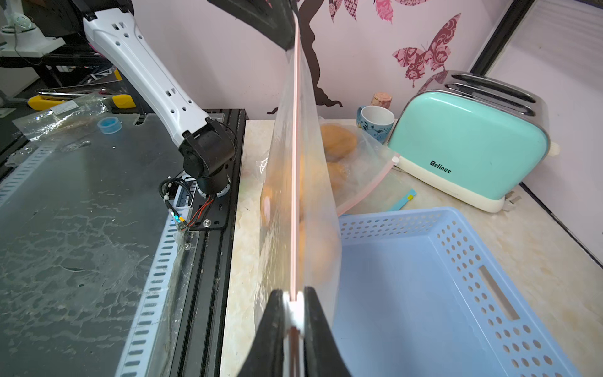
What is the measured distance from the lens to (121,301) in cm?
32.7

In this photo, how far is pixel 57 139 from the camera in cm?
53.3

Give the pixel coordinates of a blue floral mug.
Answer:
(374, 121)

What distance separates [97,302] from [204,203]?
21.1 cm

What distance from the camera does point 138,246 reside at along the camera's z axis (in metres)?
0.381

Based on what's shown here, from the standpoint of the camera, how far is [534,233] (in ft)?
1.450

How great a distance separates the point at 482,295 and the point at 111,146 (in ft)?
2.716

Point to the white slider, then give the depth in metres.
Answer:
(295, 310), 0.084 metres

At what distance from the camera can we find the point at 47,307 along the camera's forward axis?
0.317 meters

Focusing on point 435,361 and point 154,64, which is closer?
point 435,361

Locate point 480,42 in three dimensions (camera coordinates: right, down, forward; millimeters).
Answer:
(536, -369, 603)

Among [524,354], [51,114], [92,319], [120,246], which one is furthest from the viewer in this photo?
[51,114]

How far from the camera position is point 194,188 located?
471 mm

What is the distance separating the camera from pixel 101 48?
1.039 ft

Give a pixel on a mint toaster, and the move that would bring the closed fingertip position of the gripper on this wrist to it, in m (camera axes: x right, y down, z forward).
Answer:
(466, 140), offset (0.340, -0.125, 0.322)

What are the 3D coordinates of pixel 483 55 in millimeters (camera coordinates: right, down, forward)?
(552, -341, 613)

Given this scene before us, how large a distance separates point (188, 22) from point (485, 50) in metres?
0.821

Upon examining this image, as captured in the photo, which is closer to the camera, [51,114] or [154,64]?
[154,64]

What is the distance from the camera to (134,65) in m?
0.318

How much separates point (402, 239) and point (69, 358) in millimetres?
542
